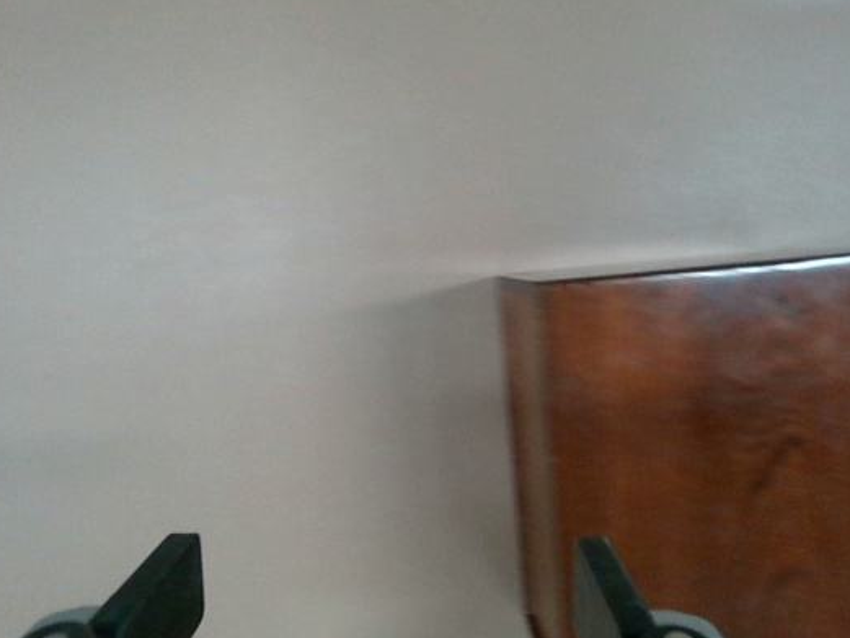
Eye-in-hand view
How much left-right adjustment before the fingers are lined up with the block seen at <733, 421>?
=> 20.6 cm to the right
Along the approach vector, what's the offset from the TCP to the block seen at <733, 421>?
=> approx. 24.0 cm
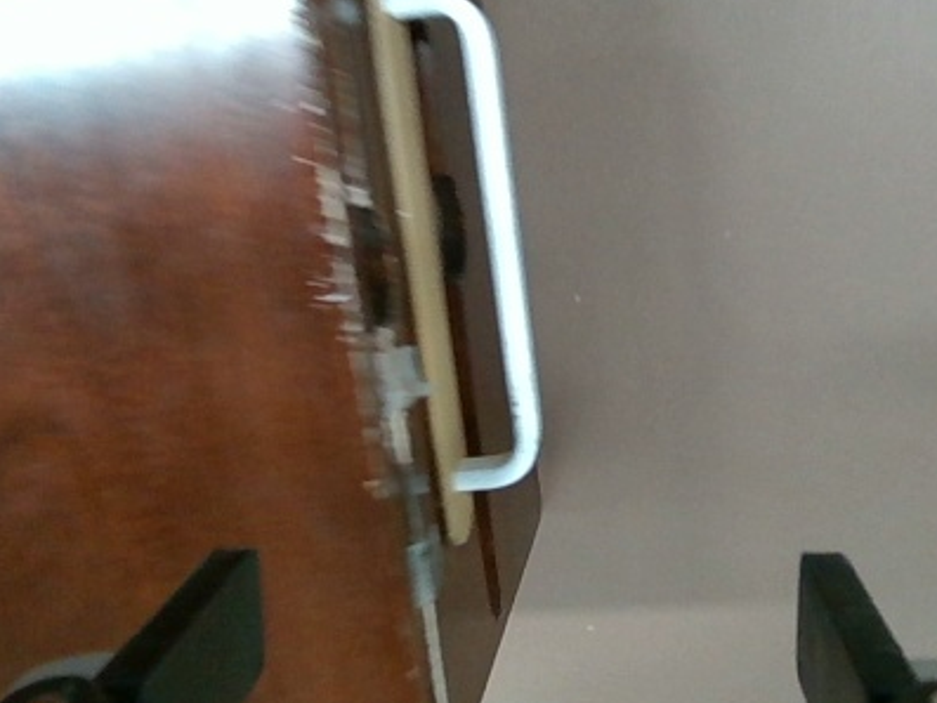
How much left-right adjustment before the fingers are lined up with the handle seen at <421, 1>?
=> 4.1 cm to the left
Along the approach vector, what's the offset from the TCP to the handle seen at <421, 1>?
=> approx. 12.9 cm
